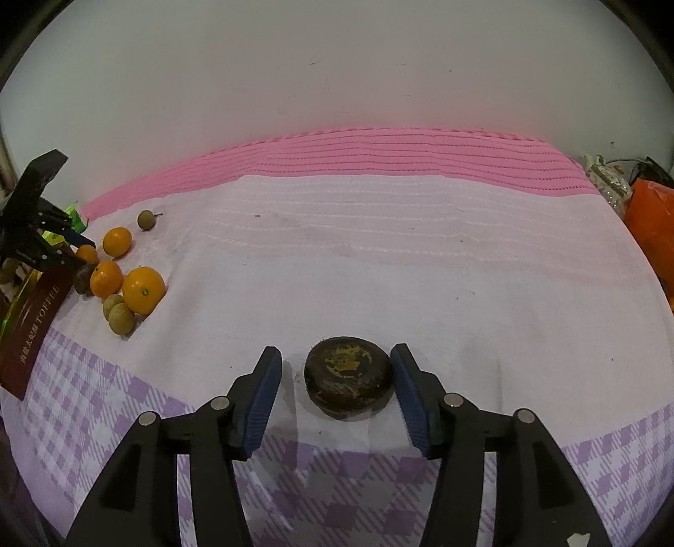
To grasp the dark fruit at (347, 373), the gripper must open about 0.037 m.
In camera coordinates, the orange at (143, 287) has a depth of 0.144 m.
